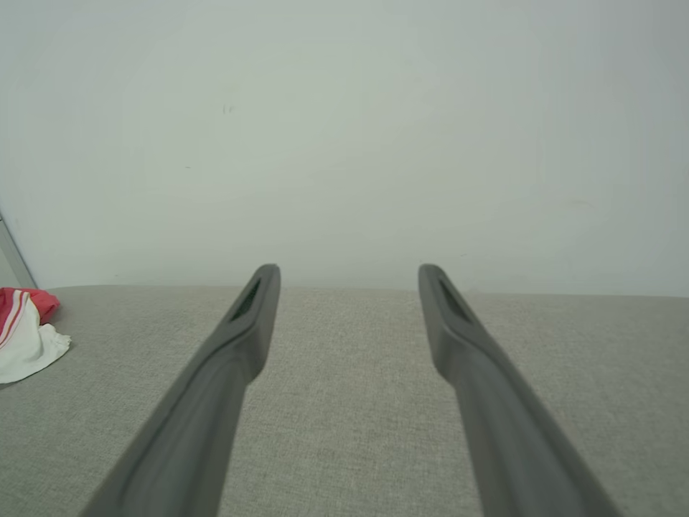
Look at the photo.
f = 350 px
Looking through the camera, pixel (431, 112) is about 52cm away.
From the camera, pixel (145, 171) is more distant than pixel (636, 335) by 34cm.
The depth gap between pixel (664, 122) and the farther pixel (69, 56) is 15cm.
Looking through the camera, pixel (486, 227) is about 57cm away.
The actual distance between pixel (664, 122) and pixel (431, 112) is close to 32cm.
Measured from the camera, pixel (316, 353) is 34cm away.
